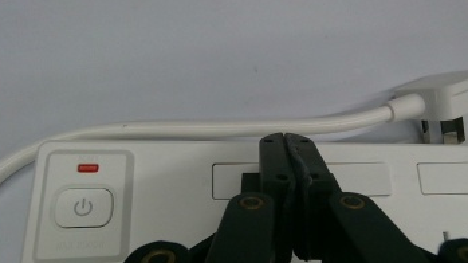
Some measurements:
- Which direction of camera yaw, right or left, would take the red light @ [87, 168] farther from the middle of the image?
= right
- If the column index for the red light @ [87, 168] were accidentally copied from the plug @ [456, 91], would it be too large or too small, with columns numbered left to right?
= too large
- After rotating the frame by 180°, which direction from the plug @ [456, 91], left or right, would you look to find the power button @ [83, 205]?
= right
